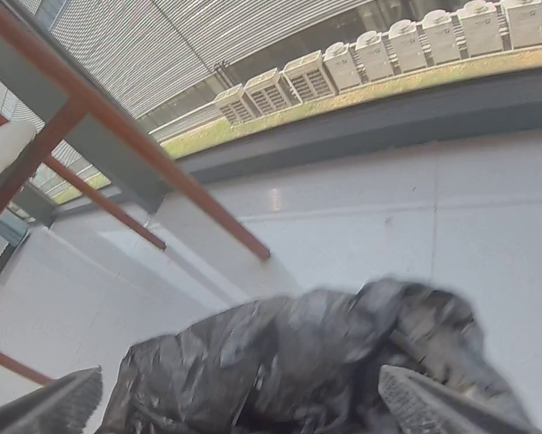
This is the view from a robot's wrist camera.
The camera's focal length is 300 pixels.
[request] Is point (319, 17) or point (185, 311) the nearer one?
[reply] Point (319, 17) is in front.
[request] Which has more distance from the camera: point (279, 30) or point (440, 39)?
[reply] Looks like point (279, 30).
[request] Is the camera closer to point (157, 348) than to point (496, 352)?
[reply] Yes
